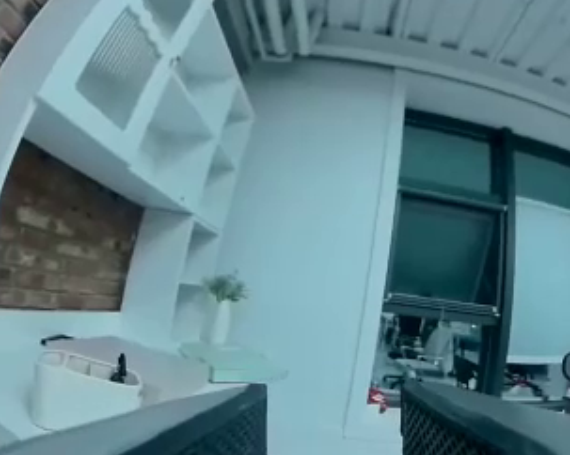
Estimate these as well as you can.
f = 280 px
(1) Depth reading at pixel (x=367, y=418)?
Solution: I'd say 135 cm.
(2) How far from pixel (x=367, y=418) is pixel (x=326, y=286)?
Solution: The distance is about 80 cm.
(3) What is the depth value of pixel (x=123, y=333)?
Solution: It's roughly 102 cm from the lens.
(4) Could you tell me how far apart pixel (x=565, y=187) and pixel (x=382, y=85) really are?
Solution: It's about 183 cm.
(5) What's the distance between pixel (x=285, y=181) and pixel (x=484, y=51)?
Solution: Around 174 cm.
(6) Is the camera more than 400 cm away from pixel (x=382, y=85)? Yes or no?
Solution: no
